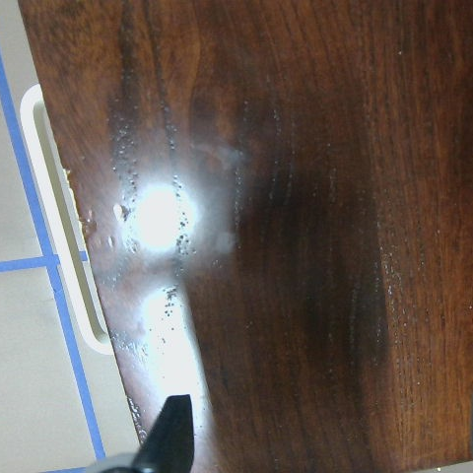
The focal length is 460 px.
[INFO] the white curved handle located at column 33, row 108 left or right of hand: left
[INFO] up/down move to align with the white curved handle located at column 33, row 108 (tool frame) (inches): 4.7 up
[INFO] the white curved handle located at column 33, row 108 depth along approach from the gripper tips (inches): 4.2
